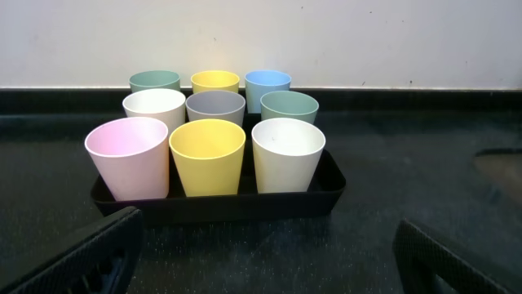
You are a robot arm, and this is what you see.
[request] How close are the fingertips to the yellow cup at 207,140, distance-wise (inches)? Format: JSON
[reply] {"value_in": 8.3}
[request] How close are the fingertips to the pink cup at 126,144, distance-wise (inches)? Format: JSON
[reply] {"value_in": 9.4}
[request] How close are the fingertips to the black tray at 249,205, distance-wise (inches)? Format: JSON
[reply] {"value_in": 6.8}
